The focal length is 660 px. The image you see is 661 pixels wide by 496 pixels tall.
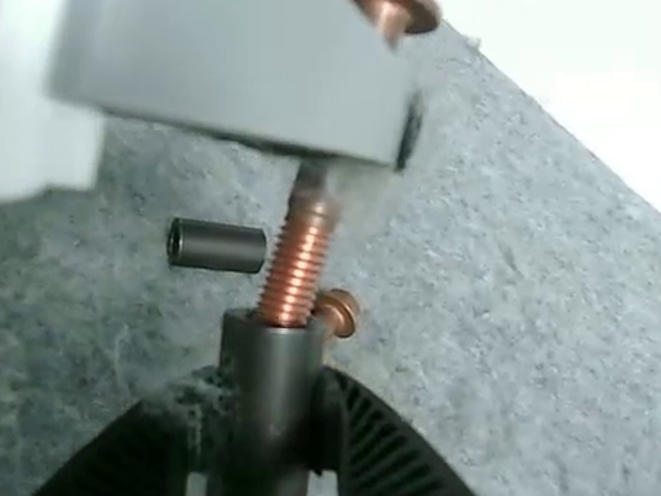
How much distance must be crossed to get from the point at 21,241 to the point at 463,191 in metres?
0.217

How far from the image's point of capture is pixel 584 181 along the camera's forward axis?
0.410 meters

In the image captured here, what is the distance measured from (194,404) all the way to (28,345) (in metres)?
0.105

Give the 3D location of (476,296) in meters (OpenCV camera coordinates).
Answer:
(0.065, 0.022, 0.295)

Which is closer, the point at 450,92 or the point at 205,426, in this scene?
the point at 205,426

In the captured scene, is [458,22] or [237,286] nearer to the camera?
[237,286]

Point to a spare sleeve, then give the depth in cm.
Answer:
[215, 244], 22.8 cm

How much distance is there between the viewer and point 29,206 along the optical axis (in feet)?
0.713

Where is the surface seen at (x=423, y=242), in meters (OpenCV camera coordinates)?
(0.042, -0.002, 0.301)

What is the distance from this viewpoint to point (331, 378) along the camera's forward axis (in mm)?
118

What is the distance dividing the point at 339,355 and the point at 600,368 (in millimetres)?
134

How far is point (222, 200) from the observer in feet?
0.853

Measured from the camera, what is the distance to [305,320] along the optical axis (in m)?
0.116

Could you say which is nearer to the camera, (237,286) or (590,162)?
(237,286)

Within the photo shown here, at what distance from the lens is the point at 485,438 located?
24.5 centimetres

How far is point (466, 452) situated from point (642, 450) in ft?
0.304

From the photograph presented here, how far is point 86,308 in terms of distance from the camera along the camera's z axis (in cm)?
20.4

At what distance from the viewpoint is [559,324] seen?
0.309m
